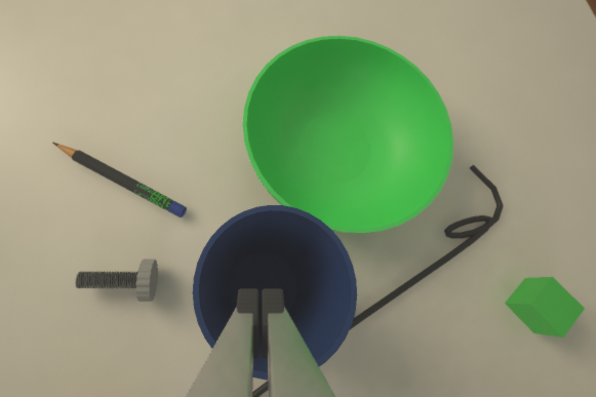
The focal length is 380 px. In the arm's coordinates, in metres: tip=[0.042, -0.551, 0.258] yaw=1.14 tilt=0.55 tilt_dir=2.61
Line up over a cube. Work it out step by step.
Cube: pixel (545, 306)
Where the gripper would land: (246, 296)
Offset right in the image: about 0.215 m
Offset up in the image: about -0.008 m
Image right, in the arm's axes = (cos(yaw), sin(yaw)) = (cos(1.14), sin(1.14)) = (0.418, 0.909)
Image up, in the arm's axes = (-sin(yaw), cos(yaw)) = (-0.909, 0.418)
Move = offset right * image right + offset up * image up = 0.215 * (0.418, 0.909) + (-0.008) * (-0.909, 0.418) = (0.097, 0.192) m
Goal = tip + move = (0.042, -0.551) + (0.097, 0.192) = (0.139, -0.359) m
Length of the move = sqrt(0.097^2 + 0.192^2) = 0.215 m
Lined up before moving (within 0.02 m)? 0.215 >= 0.02, so no
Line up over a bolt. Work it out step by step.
Bolt: pixel (124, 280)
Where the gripper would land: (246, 296)
Offset right in the image: about -0.086 m
Offset up in the image: about 0.011 m
Image right, in the arm's axes = (cos(yaw), sin(yaw)) = (cos(1.14), sin(1.14)) = (0.418, 0.909)
Image up, in the arm's axes = (-sin(yaw), cos(yaw)) = (-0.909, 0.418)
Move = offset right * image right + offset up * image up = -0.086 * (0.418, 0.909) + 0.011 * (-0.909, 0.418) = (-0.046, -0.074) m
Goal = tip + move = (0.042, -0.551) + (-0.046, -0.074) = (-0.004, -0.625) m
Length of the move = sqrt((-0.046)^2 + (-0.074)^2) = 0.087 m
Lined up before moving (within 0.02 m)? 0.087 >= 0.02, so no
